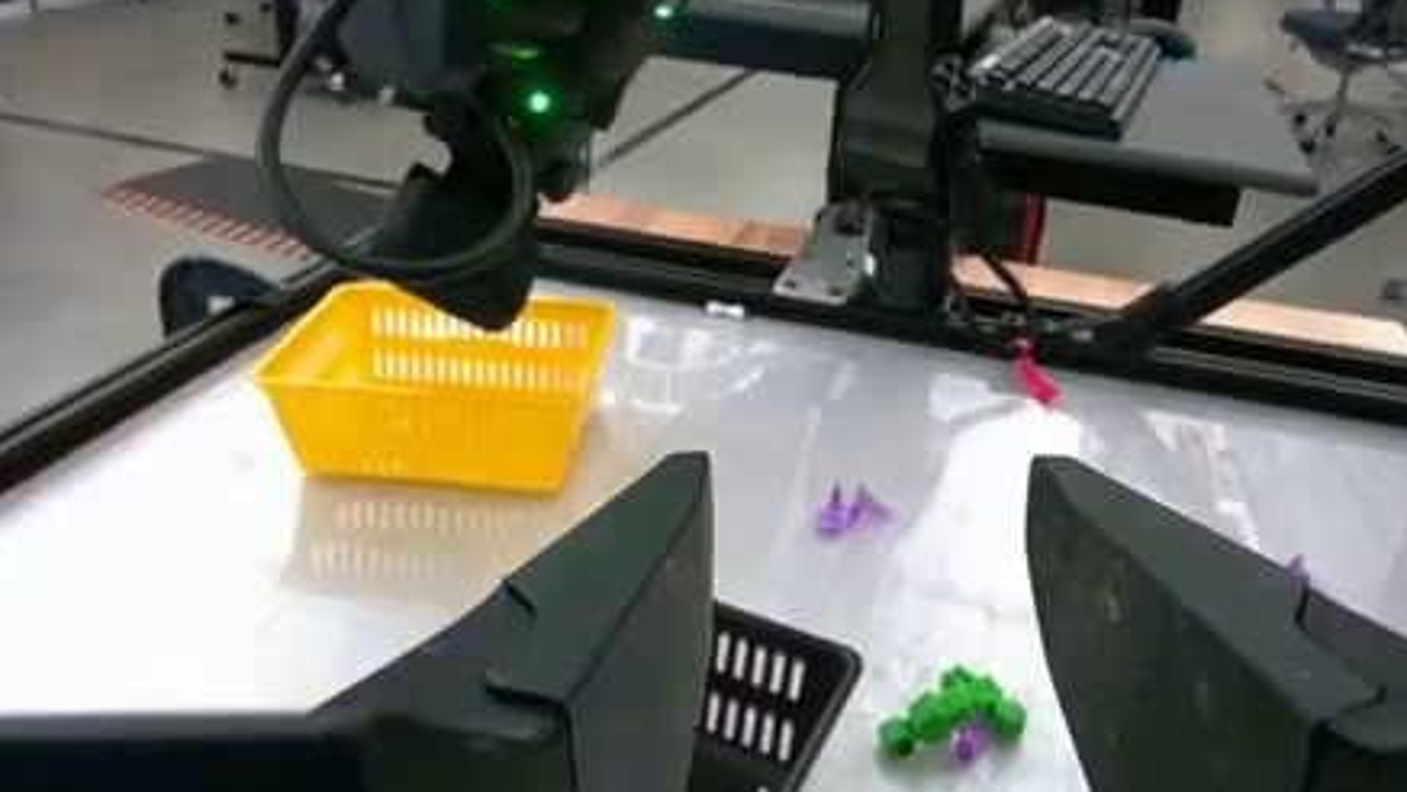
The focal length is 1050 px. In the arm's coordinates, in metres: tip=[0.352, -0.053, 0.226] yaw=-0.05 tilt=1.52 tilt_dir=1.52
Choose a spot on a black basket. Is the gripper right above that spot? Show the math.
Black basket: at (780, 674)
Spot straight below the gripper: below the picture
Error right in the picture ≈ 0.010 m
Error up in the picture ≈ 0.183 m
Picture right, in the arm's axes = (cos(yaw), sin(yaw)) = (cos(-0.05), sin(-0.05)) = (0.999, -0.050)
Picture up, in the arm's axes = (-sin(yaw), cos(yaw)) = (0.050, 0.999)
Move = error right · picture right + error up · picture up = 0.010 · (0.999, -0.050) + 0.183 · (0.050, 0.999) = (0.019, 0.182) m
Goal = tip + move = (0.352, -0.053) + (0.019, 0.182) = (0.371, 0.129) m
Length of the move = √(0.019² + 0.182²) = 0.183 m
Lined up (within 0.02 m)? 0.183 ≥ 0.02, so no
